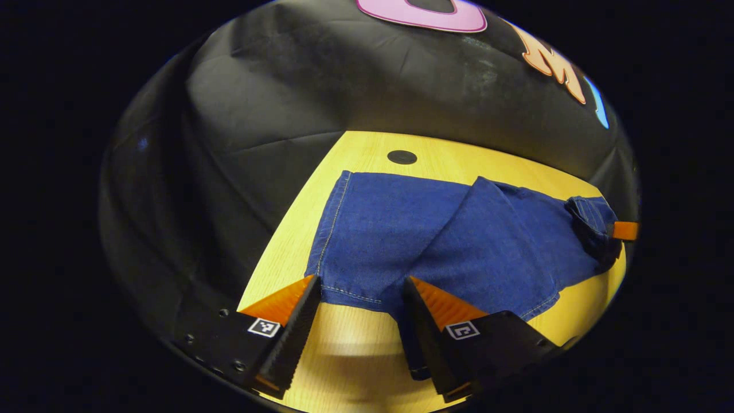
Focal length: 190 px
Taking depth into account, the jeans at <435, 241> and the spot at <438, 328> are 11.6 centimetres apart.
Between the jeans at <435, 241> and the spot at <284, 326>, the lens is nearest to the spot at <284, 326>.
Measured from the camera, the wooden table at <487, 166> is 31.1 centimetres away.
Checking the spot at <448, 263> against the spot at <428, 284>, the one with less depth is the spot at <428, 284>.
